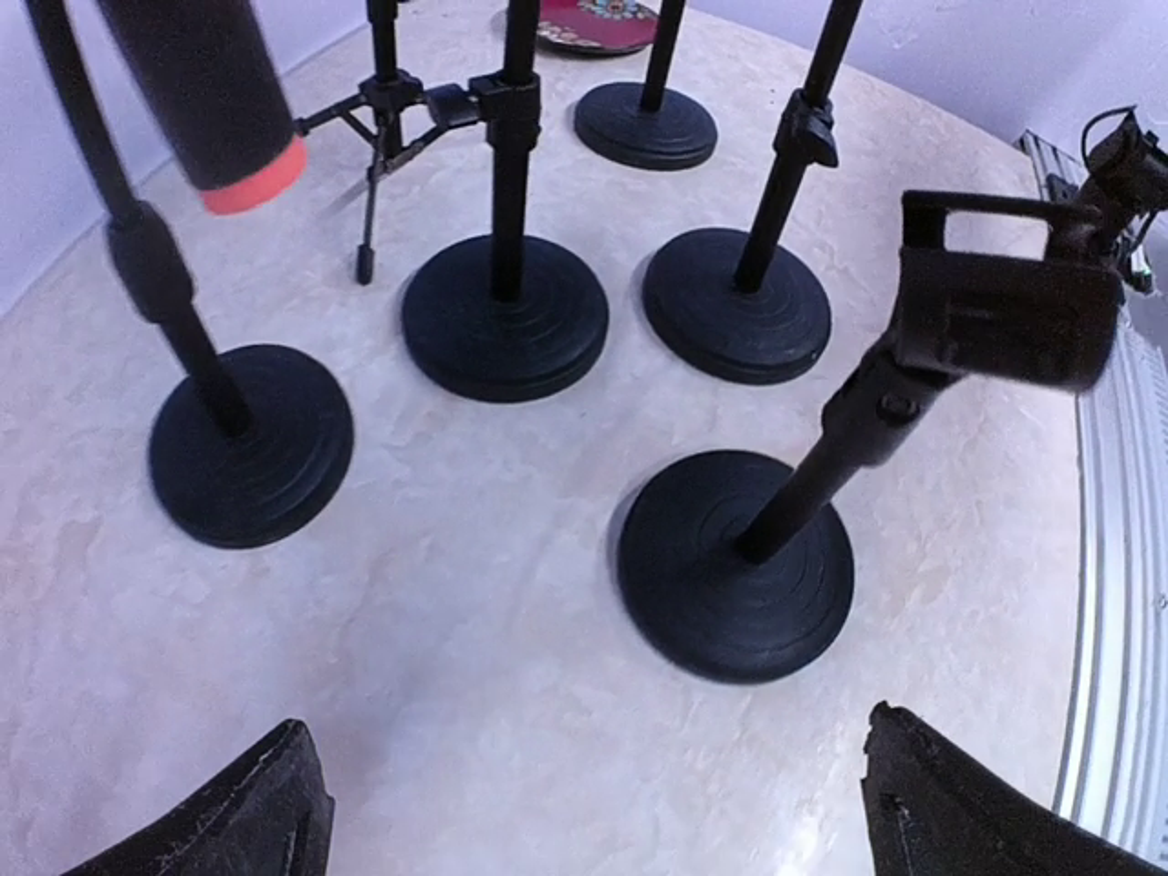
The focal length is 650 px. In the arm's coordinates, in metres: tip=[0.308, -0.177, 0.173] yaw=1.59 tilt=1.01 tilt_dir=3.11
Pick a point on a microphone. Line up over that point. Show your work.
Microphone: pixel (196, 55)
Going straight down, the gripper lands at: (564, 780)
Offset right in the image ≈ -0.088 m
Offset up in the image ≈ 0.124 m
Image right, in the arm's axes = (cos(yaw), sin(yaw)) = (cos(1.59), sin(1.59)) = (-0.019, 1.000)
Image up, in the arm's axes = (-sin(yaw), cos(yaw)) = (-1.000, -0.019)
Move = offset right · image right + offset up · image up = -0.088 · (-0.019, 1.000) + 0.124 · (-1.000, -0.019) = (-0.122, -0.090) m
New position = tip + move = (0.308, -0.177) + (-0.122, -0.090) = (0.186, -0.267) m
Length of the move = √((-0.122)² + (-0.090)²) = 0.152 m
Lined up before moving (within 0.02 m)? 0.152 ≥ 0.02, so no
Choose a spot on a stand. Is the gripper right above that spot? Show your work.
Stand: pixel (646, 126)
Going straight down, the gripper lands at: (564, 780)
Offset right in the image ≈ 0.062 m
Offset up in the image ≈ 0.420 m
Image right, in the arm's axes = (cos(yaw), sin(yaw)) = (cos(1.59), sin(1.59)) = (-0.019, 1.000)
Image up, in the arm's axes = (-sin(yaw), cos(yaw)) = (-1.000, -0.019)
Move = offset right · image right + offset up · image up = 0.062 · (-0.019, 1.000) + 0.420 · (-1.000, -0.019) = (-0.421, 0.054) m
New position = tip + move = (0.308, -0.177) + (-0.421, 0.054) = (-0.113, -0.123) m
Length of the move = √((-0.421)² + 0.054²) = 0.424 m
Lined up (within 0.02 m)? 0.424 ≥ 0.02, so no
